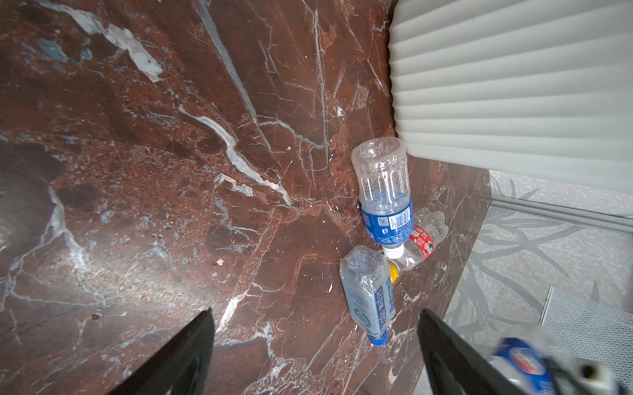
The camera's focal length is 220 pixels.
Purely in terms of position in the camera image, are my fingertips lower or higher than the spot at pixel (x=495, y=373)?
higher

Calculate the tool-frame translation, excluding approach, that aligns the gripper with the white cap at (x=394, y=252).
11.7 cm to the right, then 12.3 cm down

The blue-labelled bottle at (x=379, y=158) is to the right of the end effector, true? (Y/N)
Y

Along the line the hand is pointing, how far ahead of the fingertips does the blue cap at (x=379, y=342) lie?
15.4 cm

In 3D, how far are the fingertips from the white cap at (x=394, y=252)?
25.4 cm

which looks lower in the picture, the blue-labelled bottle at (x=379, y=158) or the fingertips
the fingertips

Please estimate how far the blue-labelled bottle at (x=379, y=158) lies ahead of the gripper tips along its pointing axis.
17.2 cm

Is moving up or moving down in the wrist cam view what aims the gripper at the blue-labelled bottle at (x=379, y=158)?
up

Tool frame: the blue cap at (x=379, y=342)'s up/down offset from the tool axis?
26.1 cm down

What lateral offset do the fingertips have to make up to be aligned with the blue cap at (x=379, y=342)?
10.4 cm to the right

